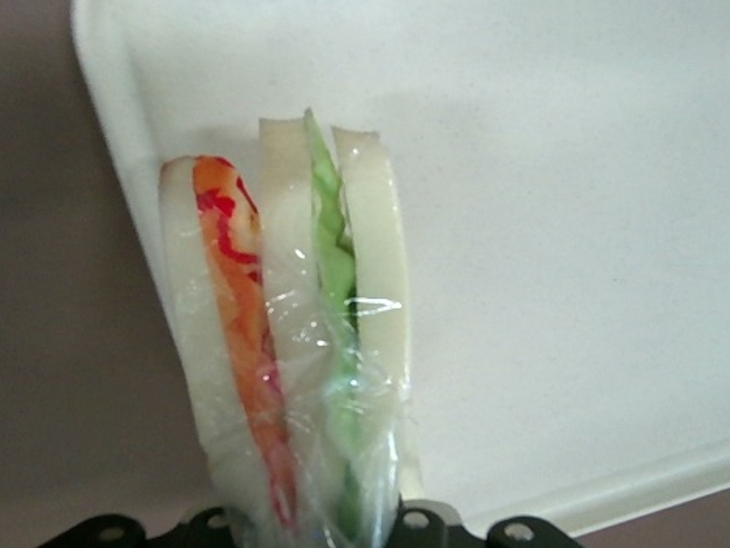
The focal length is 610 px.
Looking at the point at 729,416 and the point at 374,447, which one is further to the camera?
the point at 729,416

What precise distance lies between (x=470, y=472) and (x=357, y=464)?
16.6cm

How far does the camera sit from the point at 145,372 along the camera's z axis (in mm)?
211

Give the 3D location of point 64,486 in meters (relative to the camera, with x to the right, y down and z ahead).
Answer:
(-0.110, 0.078, 0.222)

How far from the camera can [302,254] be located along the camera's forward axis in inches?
4.87

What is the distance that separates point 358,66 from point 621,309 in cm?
14.5

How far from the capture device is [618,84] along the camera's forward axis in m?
0.205

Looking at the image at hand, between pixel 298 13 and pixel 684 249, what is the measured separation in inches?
6.83

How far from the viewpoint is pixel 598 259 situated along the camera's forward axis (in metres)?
0.231

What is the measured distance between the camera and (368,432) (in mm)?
113

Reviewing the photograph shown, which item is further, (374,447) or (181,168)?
(181,168)

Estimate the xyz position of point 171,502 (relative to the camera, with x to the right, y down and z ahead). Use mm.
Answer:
(-75, 89, 235)

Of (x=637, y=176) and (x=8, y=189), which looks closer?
(x=8, y=189)

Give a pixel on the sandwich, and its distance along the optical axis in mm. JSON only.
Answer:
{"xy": [291, 349], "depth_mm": 117}

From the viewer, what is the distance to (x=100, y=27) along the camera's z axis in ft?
0.532

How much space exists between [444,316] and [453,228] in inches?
1.38

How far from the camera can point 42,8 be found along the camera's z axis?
16.3cm

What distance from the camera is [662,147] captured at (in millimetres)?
218
